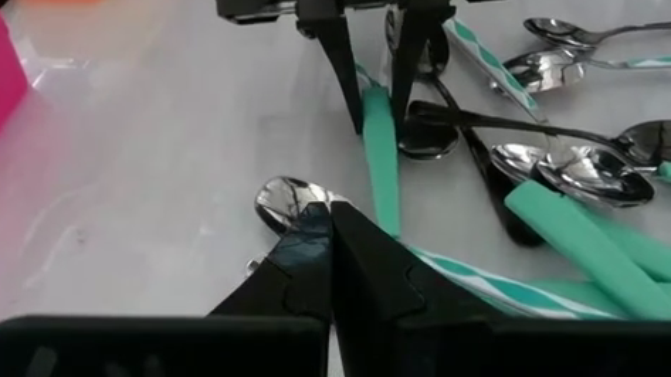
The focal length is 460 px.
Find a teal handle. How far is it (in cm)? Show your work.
Pixel: (546, 209)
Endpoints: (587, 273), (614, 243)
Span in the image = sqrt((614 - 587)^2 + (273 - 243)^2) = 40 px
True span: about 1.8 cm
Depth = focal length * true span / span in the image = 460 * 1.8 / 40 = 20.7 cm
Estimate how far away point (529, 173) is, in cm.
24.4
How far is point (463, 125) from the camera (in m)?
0.275
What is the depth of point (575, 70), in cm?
29.5
